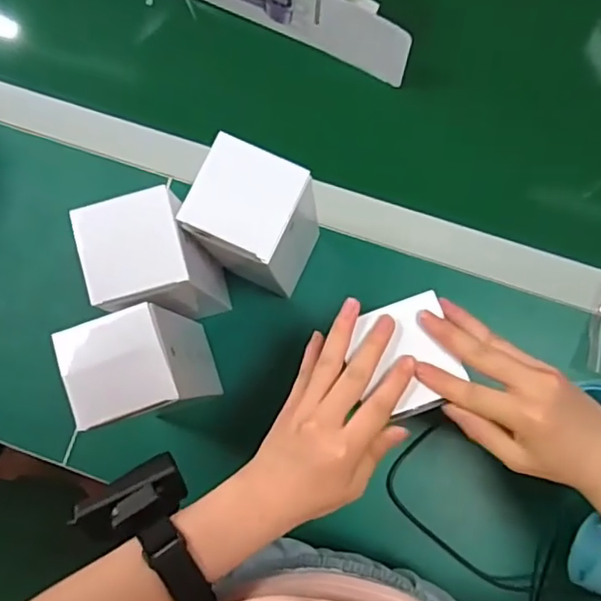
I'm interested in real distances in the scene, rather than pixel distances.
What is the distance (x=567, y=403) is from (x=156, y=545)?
0.869 feet

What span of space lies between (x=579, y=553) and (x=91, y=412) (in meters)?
0.41

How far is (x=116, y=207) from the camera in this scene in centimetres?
42.4

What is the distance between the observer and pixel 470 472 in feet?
1.74

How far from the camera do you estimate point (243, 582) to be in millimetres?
411

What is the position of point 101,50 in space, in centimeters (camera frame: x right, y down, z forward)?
(-33.6, -41.8, 104.1)

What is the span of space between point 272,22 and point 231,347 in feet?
1.06

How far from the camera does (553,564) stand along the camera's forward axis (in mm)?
502

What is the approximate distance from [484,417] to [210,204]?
9.08 inches

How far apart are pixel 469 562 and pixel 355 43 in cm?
49.1

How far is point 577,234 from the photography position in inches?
42.49

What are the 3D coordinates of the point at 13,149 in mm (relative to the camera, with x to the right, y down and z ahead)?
(-295, -153, 628)

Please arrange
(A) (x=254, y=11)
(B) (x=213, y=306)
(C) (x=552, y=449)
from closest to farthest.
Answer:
(C) (x=552, y=449), (B) (x=213, y=306), (A) (x=254, y=11)

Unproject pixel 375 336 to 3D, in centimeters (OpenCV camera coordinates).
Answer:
(4.9, 2.4, 38.3)

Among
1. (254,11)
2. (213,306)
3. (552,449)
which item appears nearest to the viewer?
(552,449)

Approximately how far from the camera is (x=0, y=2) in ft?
3.01

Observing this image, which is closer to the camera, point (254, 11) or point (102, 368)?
point (102, 368)

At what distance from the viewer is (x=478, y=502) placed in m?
0.53

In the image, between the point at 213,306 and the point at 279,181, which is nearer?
the point at 279,181

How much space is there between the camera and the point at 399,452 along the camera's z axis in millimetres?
534

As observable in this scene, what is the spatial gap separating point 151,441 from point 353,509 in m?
0.20

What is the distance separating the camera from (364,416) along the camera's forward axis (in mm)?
367
